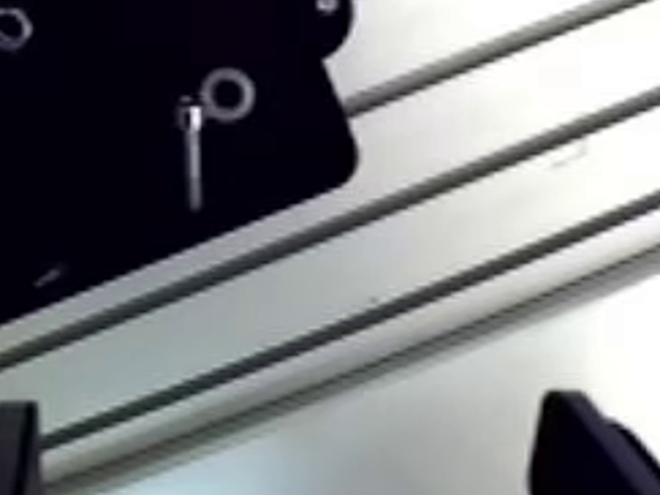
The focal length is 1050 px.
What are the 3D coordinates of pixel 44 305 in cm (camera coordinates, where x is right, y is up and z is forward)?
(-12.9, -2.6, 45.9)

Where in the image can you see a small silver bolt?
(194, 156)

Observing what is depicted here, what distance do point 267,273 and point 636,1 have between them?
0.217 metres

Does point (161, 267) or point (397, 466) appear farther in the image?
point (397, 466)

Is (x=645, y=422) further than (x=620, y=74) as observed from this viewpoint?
Yes

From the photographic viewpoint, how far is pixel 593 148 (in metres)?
0.485

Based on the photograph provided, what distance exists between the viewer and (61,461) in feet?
1.667

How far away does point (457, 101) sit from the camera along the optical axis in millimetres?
467

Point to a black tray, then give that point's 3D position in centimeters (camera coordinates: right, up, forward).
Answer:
[23, 191], at (-13.3, 2.5, 43.9)

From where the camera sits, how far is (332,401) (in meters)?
0.507

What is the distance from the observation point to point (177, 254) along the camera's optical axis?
0.460 meters

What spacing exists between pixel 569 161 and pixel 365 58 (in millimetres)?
111

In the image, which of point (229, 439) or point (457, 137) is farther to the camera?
point (229, 439)

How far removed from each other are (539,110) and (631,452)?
1.103ft

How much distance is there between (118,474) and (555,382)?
0.742ft

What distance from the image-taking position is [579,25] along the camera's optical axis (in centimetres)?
46.3

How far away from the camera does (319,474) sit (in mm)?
521

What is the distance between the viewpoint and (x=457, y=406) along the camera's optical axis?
0.517 meters

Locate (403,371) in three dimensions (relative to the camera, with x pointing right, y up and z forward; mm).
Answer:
(36, -59, 506)
